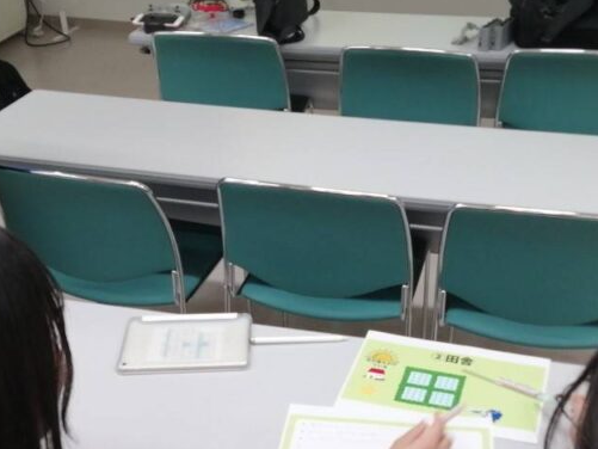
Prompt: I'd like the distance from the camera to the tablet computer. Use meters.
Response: Approximately 1.55 m

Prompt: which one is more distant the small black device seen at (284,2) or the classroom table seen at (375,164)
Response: The small black device

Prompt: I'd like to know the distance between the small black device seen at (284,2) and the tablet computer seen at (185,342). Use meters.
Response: Approximately 1.77 m

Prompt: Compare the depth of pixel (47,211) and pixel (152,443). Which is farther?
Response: Pixel (47,211)

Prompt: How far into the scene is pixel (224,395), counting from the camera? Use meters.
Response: Approximately 1.46 m

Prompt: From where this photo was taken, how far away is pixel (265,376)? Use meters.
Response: Approximately 1.49 m

